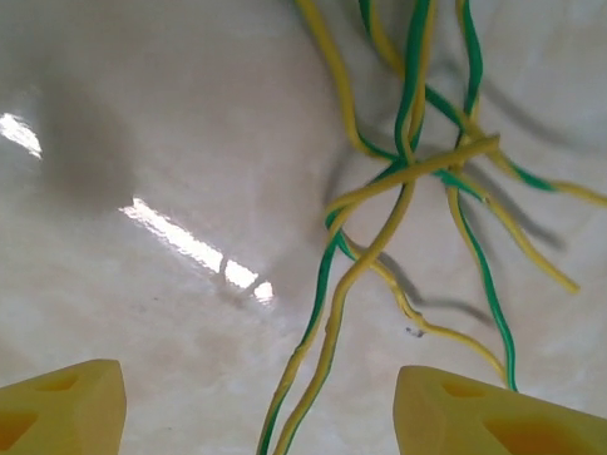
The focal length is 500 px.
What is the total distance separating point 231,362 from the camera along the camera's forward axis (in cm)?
15.1

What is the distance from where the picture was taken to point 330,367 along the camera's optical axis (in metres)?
0.161

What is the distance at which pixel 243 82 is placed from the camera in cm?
10.5

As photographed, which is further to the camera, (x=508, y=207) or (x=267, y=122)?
(x=508, y=207)

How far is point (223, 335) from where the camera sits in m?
0.144

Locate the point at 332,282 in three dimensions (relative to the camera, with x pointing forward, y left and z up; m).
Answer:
(0.144, -0.008, -0.016)

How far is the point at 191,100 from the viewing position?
0.342 ft

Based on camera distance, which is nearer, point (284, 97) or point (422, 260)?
point (284, 97)

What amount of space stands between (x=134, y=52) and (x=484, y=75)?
8.1cm

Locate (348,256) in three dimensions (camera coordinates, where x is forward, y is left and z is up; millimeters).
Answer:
(140, -12, -8)

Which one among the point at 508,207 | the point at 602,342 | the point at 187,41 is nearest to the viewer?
the point at 187,41

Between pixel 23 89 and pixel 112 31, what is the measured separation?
0.022 m

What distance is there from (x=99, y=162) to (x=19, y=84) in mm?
23

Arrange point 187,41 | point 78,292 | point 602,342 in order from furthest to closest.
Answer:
point 602,342 > point 78,292 > point 187,41

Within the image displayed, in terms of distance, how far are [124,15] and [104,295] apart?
0.231ft

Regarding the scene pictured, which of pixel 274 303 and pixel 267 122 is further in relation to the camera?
pixel 274 303

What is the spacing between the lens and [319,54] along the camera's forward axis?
0.106m

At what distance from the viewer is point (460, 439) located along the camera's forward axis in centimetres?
7.0

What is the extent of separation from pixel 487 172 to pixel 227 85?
2.94 inches

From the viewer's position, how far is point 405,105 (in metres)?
0.111

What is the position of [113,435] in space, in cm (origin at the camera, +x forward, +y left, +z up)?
(8.7, 3.4, -3.8)

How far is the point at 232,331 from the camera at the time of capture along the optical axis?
144mm

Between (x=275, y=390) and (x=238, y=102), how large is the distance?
0.324 ft
